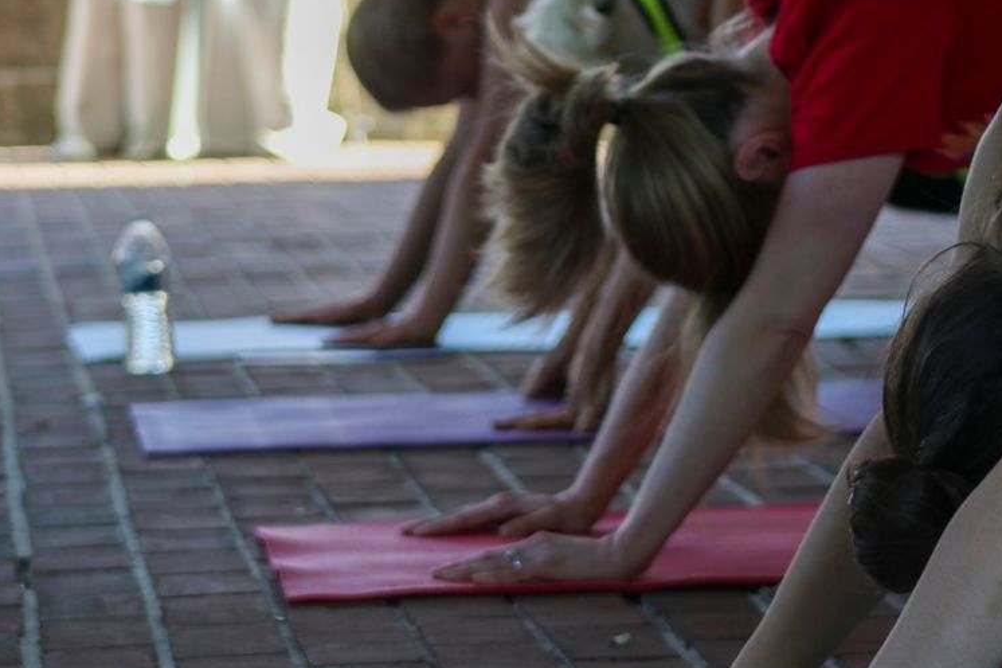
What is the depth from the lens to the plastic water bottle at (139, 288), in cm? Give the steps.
Edge pixels: (137, 219), (155, 375)
Real size across the view ≈ 31.2 cm
Size in the image = √((155 − 137)² + (375 − 219)²) = 157 px
Focal length ≈ 3830 px
Distance = focal length × real size / size in the image = 3830 × 31.2 / 157 = 761.1 cm
